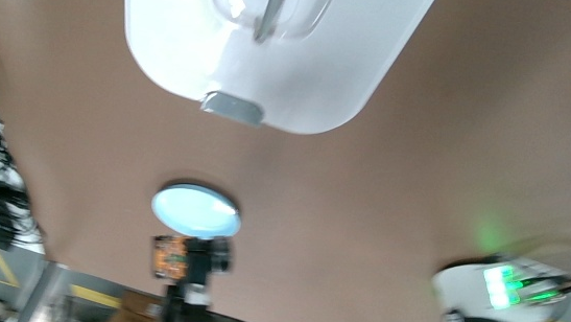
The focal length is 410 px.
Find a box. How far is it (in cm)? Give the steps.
Position in the image: (343, 64)
Edge pixels: (126, 36), (409, 36)
Apparent size = 409 − 126 = 283 px
True size ≈ 25.3 cm
Distance from the camera = focal length × true size / apparent size = 410 × 25.3 / 283 = 36.7 cm
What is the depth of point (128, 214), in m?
0.963
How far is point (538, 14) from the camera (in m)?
0.431
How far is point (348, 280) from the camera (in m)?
0.998
